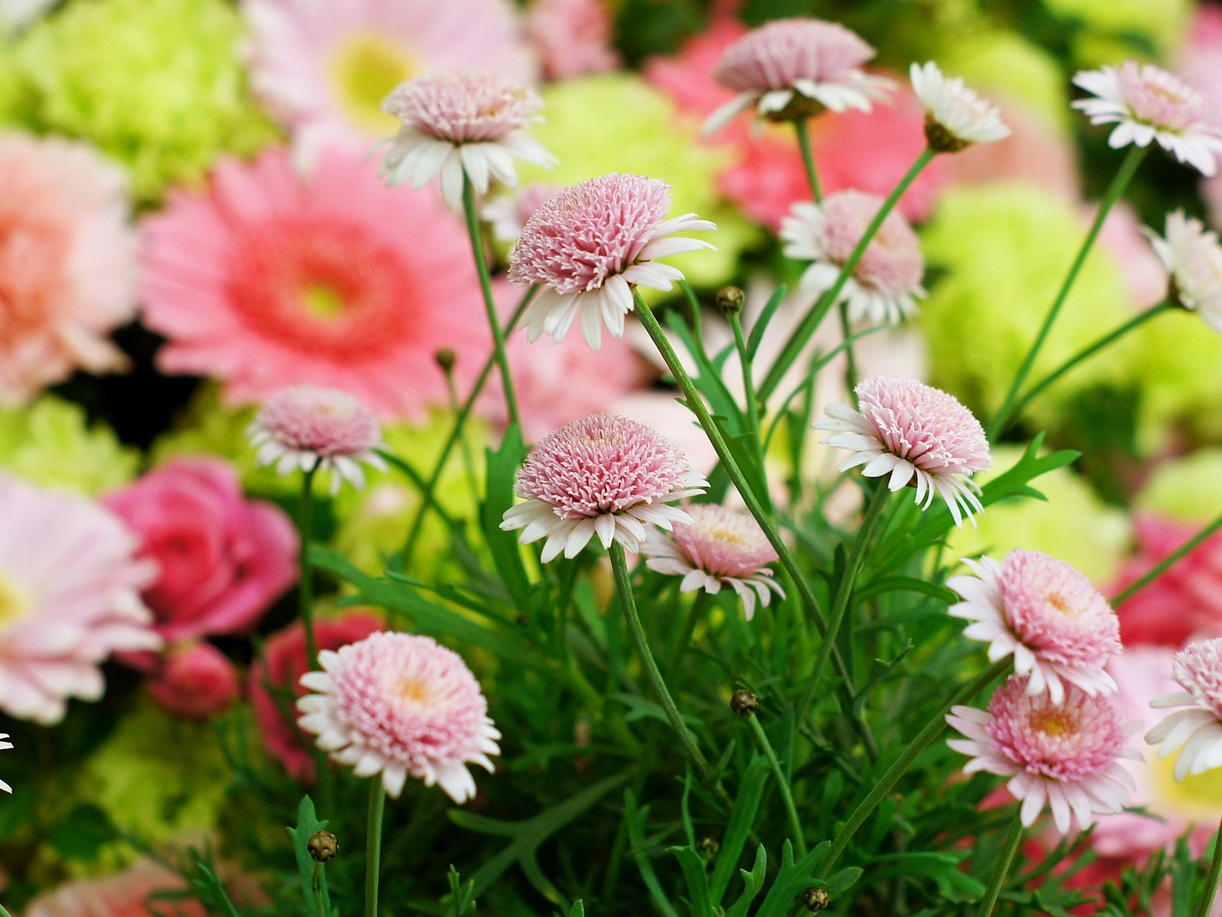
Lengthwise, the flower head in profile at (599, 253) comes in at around 32 millimetres.
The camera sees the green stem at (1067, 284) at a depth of 330 millimetres.
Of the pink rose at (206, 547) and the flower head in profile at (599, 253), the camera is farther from the pink rose.
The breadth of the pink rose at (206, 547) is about 50 millimetres.
